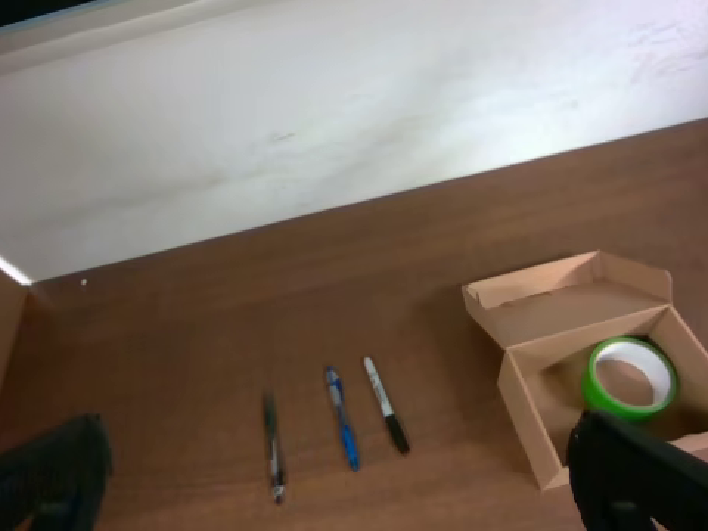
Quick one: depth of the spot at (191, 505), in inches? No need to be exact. Roughly 23 in.
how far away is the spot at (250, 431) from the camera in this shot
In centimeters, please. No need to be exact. 63 cm, roughly.
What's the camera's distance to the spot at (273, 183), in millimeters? Roughly 766 mm from the viewpoint.
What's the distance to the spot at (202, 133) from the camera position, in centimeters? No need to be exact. 67 cm from the camera.
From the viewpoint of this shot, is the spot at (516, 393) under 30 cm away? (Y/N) N
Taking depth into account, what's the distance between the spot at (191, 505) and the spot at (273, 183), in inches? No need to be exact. approx 19 in
